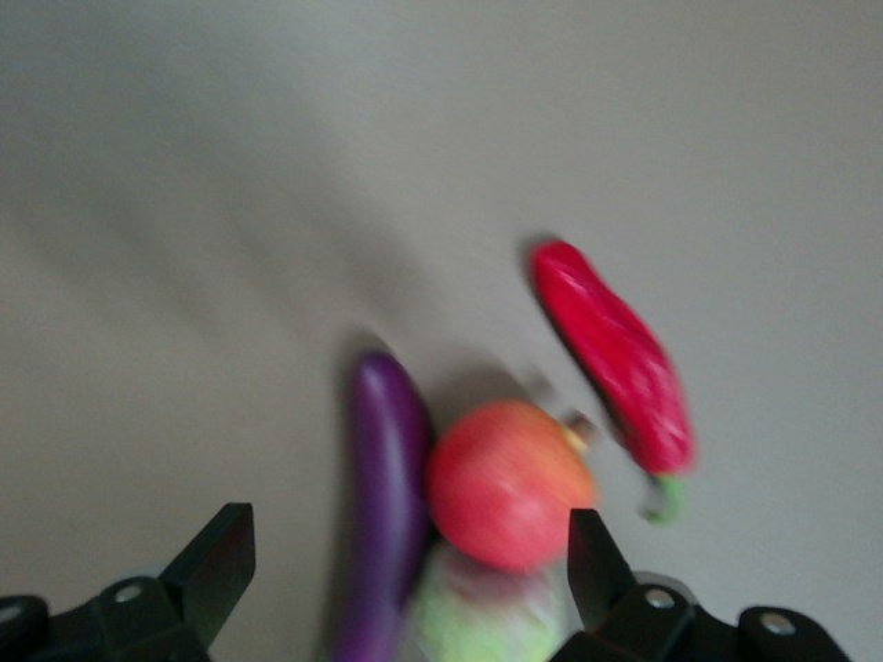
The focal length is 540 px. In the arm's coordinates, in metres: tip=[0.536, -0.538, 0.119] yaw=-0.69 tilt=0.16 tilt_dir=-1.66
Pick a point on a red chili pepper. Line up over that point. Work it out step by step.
Red chili pepper: at (621, 355)
Going straight down, the gripper lands at: (406, 433)
Gap right in the picture: about 0.102 m
Gap up in the picture: about 0.031 m
Picture right, in the arm's axes = (cos(yaw), sin(yaw)) = (cos(-0.69), sin(-0.69)) = (0.771, -0.637)
Picture up, in the arm's axes = (-sin(yaw), cos(yaw)) = (0.637, 0.771)
Move = gap right * picture right + gap up * picture up = 0.102 * (0.771, -0.637) + 0.031 * (0.637, 0.771) = (0.098, -0.041) m
Goal = tip + move = (0.536, -0.538) + (0.098, -0.041) = (0.634, -0.579) m
Distance to move = sqrt(0.098^2 + (-0.041)^2) = 0.106 m
Lined up already (within 0.02 m)? 0.106 >= 0.02, so no
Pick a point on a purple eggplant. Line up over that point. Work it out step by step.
Purple eggplant: at (391, 421)
Going straight down, the gripper lands at: (406, 433)
Gap right in the picture: about -0.007 m
Gap up in the picture: about 0.006 m
Picture right, in the arm's axes = (cos(yaw), sin(yaw)) = (cos(-0.69), sin(-0.69)) = (0.771, -0.637)
Picture up, in the arm's axes = (-sin(yaw), cos(yaw)) = (0.637, 0.771)
Move = gap right * picture right + gap up * picture up = -0.007 * (0.771, -0.637) + 0.006 * (0.637, 0.771) = (-0.002, 0.009) m
Goal = tip + move = (0.536, -0.538) + (-0.002, 0.009) = (0.534, -0.529) m
Distance to move = sqrt((-0.002)^2 + 0.009^2) = 0.009 m
Lined up already (within 0.02 m)? 0.009 < 0.02, so yes
